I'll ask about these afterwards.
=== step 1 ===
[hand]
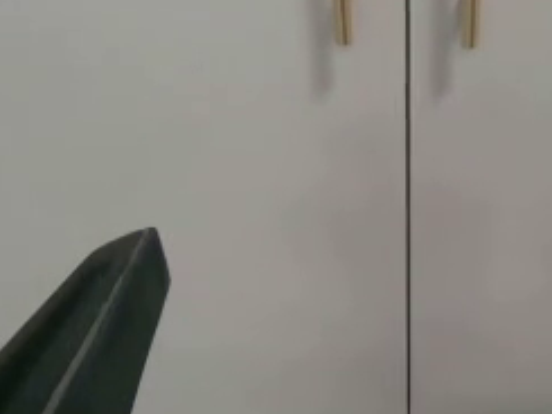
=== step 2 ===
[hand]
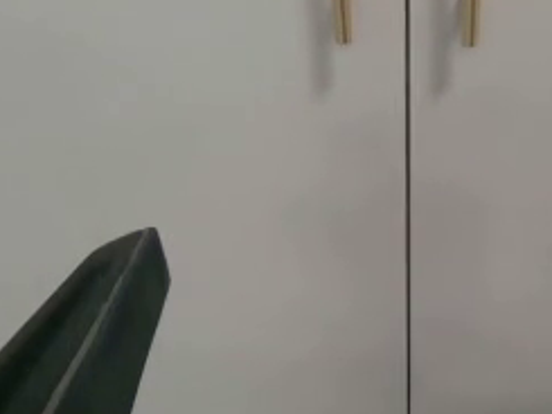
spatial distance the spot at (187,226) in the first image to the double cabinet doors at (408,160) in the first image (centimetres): 19
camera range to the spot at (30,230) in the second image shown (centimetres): 64
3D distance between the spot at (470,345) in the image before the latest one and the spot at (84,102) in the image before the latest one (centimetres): 37
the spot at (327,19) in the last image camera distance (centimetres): 49
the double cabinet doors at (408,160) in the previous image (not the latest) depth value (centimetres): 54
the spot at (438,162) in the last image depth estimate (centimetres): 53
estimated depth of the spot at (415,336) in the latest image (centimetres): 63
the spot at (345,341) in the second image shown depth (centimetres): 65
